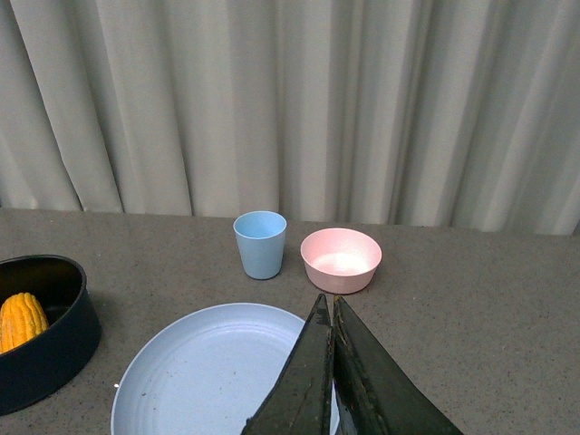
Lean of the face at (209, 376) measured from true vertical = 89 degrees
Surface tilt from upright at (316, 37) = 2 degrees
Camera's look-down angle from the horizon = 30 degrees
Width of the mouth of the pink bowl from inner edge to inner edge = 5 in
